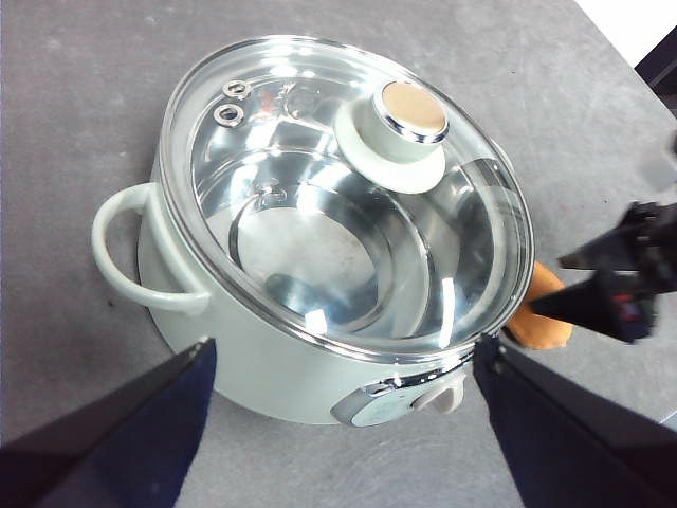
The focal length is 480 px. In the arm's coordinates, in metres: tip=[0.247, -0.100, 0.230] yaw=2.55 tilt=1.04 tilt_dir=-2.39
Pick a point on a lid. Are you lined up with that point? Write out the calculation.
Lid: at (334, 191)
Going straight down, the gripper lands at: (223, 498)
Gap right in the picture: about 0.053 m
Gap up in the picture: about 0.235 m
Picture right, in the arm's axes = (cos(yaw), sin(yaw)) = (cos(2.55), sin(2.55)) = (-0.830, 0.558)
Picture up, in the arm's axes = (-sin(yaw), cos(yaw)) = (-0.558, -0.830)
Move = gap right * picture right + gap up * picture up = 0.053 * (-0.830, 0.558) + 0.235 * (-0.558, -0.830) = (-0.175, -0.165) m
Target = tip + move = (0.247, -0.100) + (-0.175, -0.165) = (0.072, -0.265) m
Distance to move = sqrt((-0.175)^2 + (-0.165)^2) = 0.241 m
Lined up (within 0.02 m)? 0.241 >= 0.02, so no
